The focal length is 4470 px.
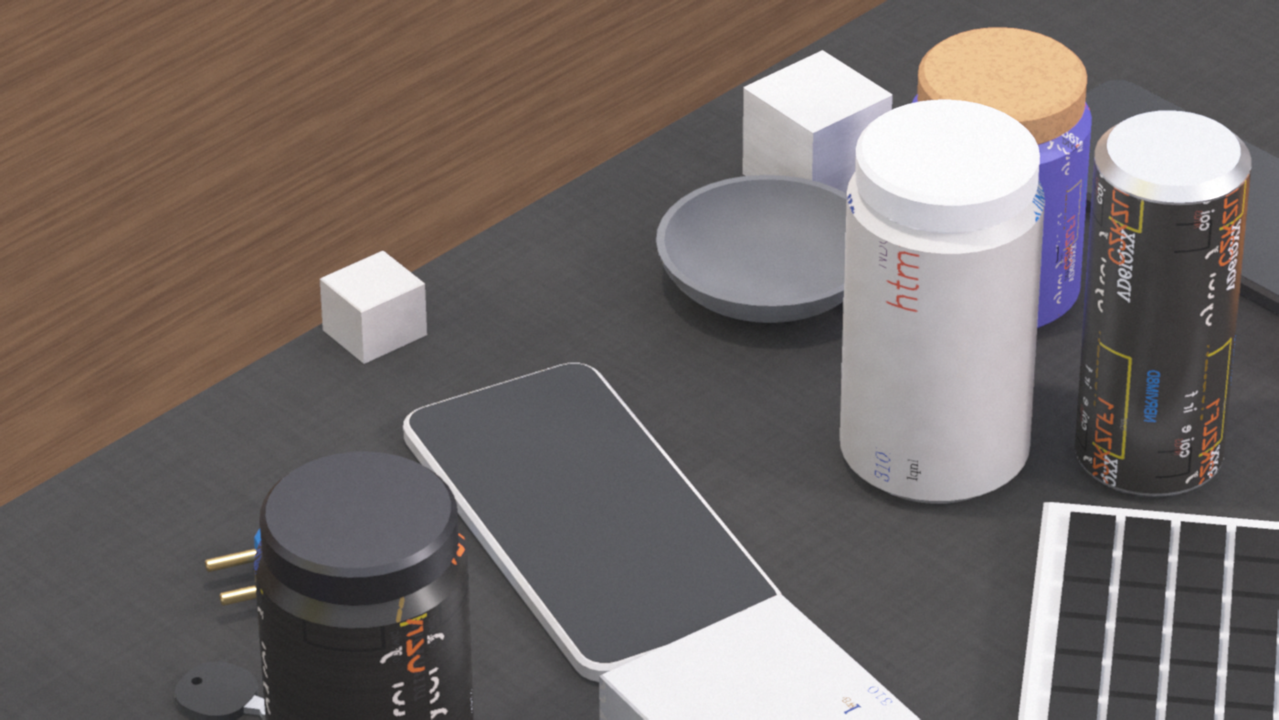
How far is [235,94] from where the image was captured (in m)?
3.276

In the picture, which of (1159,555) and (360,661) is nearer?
(360,661)

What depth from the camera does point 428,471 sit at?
140.0 cm

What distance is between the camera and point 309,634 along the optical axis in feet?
4.517

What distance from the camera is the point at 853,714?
4.735 ft

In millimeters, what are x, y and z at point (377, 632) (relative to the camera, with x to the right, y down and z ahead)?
(-80, 84, 1373)

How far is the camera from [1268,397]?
5.326 ft

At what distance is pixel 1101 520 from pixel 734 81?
176.7 cm

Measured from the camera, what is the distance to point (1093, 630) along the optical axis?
4.903ft

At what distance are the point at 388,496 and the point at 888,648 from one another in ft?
0.693

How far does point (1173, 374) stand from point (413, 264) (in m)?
1.604

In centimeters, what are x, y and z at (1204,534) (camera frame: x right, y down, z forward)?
(19.4, 6.0, 153.4)

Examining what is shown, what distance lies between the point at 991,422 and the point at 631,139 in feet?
5.542

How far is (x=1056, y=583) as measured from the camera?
1518 millimetres

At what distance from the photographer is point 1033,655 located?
1.489 metres

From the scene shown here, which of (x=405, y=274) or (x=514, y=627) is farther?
(x=405, y=274)

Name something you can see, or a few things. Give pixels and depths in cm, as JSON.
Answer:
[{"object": "block", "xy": [809, 121], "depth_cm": 169.6}, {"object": "phone", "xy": [586, 515], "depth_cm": 155.8}]

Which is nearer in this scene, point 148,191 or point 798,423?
point 798,423
